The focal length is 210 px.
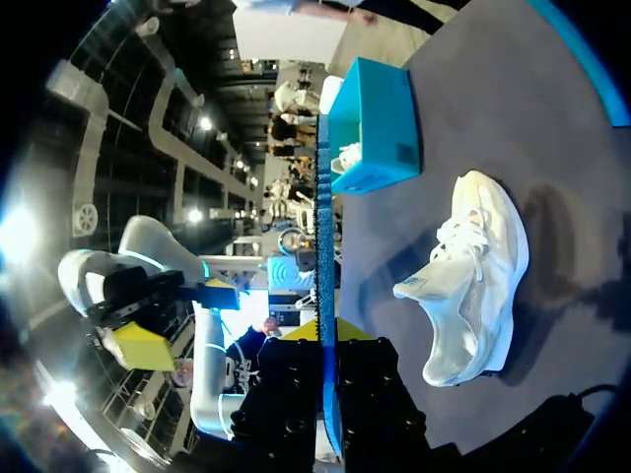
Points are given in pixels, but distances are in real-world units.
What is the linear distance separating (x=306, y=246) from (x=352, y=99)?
8.617 feet

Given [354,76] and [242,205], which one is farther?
[242,205]

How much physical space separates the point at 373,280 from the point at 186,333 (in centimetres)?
728.5

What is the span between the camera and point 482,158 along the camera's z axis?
0.775 feet

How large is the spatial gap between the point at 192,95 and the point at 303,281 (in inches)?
284.13

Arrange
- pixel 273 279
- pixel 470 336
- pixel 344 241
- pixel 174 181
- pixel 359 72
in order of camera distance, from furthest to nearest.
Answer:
pixel 174 181 → pixel 273 279 → pixel 344 241 → pixel 359 72 → pixel 470 336

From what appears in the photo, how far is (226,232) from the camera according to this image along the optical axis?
6918 millimetres

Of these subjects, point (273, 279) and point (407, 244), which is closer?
point (407, 244)

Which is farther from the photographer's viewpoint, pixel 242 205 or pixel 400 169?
pixel 242 205

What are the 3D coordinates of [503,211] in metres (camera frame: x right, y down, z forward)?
(0.204, -0.036, 0.178)

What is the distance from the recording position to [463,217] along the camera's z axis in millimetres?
212

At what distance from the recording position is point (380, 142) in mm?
371

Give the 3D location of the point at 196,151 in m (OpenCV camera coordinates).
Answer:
(-4.632, -3.180, 5.665)

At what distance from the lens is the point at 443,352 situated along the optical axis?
0.715 ft

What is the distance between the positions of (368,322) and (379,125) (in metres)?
0.596

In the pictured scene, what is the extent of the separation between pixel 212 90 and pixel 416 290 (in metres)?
9.070

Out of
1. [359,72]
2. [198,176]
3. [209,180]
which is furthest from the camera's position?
[209,180]

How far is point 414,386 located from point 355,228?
60.3 cm

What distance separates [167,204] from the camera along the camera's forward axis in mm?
4769

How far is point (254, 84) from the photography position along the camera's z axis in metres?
5.529

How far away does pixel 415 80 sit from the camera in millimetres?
357

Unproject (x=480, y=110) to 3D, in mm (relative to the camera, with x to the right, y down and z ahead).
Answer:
(242, -210, 214)

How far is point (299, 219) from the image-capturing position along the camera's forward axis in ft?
11.211
